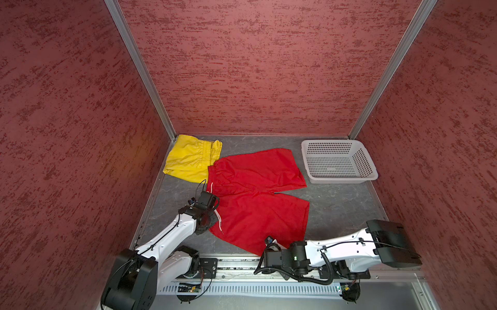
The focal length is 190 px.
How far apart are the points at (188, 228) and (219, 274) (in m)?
0.33
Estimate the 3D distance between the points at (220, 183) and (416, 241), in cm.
90.1
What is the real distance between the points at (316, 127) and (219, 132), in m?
0.65
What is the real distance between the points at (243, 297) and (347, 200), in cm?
64.3
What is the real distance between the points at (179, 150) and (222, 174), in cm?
31.9
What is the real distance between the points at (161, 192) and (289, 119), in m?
0.84
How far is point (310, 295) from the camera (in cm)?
86.2
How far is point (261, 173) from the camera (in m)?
1.03
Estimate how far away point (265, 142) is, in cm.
121.3
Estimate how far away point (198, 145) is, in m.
1.12
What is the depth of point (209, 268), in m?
0.75
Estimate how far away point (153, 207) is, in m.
0.95
